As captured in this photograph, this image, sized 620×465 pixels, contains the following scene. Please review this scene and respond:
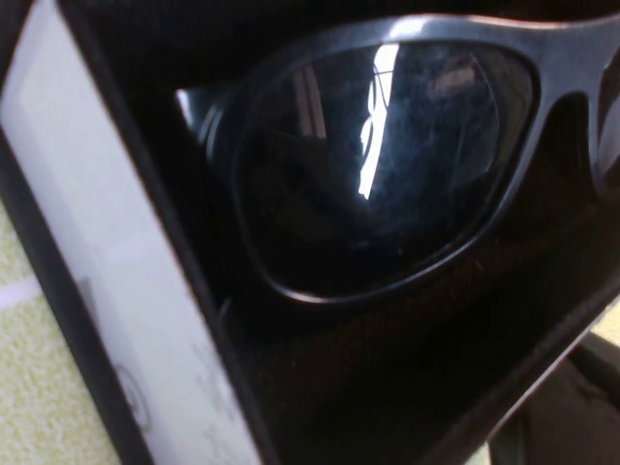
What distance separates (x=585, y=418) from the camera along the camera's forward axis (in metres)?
0.068

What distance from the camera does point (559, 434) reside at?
63 mm

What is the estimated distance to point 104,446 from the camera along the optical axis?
9.6 cm

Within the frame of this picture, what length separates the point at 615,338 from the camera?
172 mm

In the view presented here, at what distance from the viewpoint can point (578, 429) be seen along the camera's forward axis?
64mm
